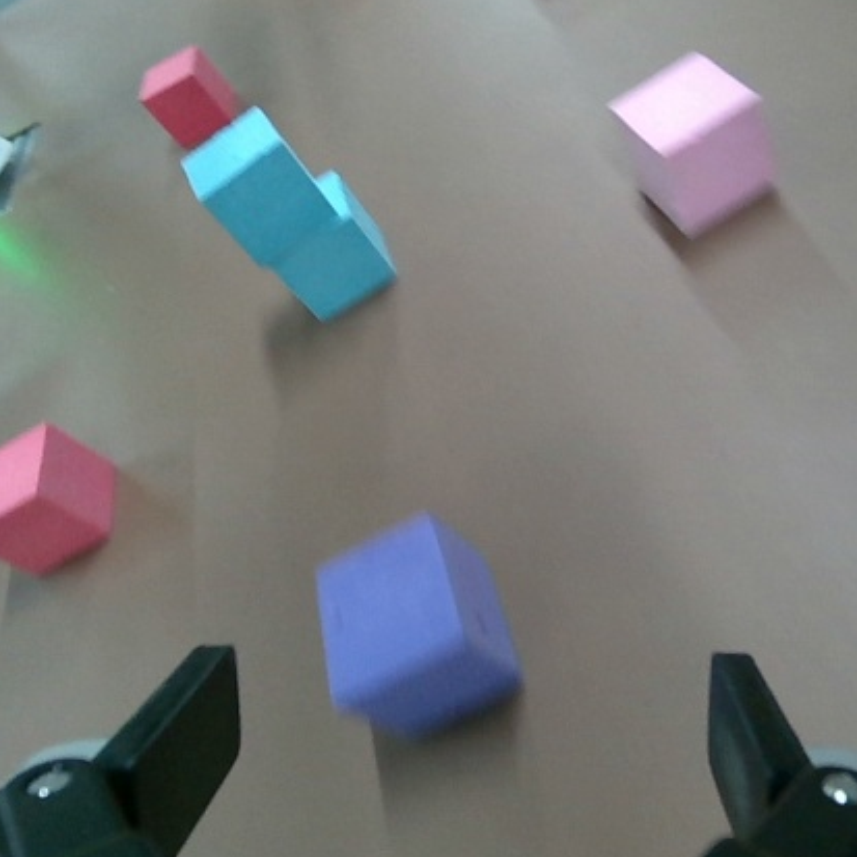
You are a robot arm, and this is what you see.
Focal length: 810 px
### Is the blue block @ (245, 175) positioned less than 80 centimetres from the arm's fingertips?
yes

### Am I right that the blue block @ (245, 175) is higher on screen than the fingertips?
yes

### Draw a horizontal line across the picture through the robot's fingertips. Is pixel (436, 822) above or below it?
below

